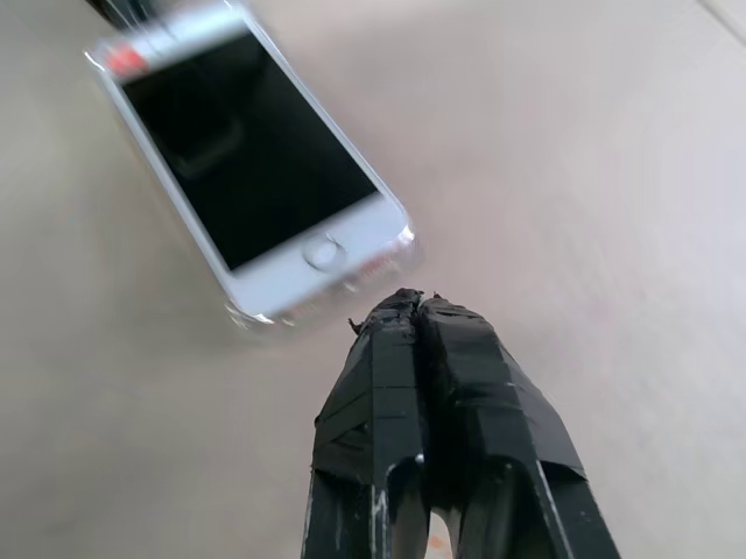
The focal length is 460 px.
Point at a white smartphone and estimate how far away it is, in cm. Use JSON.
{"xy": [294, 221], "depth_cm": 14.2}
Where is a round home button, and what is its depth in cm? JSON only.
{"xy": [324, 255], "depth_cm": 14.0}
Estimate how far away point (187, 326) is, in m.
0.130
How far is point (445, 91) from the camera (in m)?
0.168
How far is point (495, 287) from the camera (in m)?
0.142
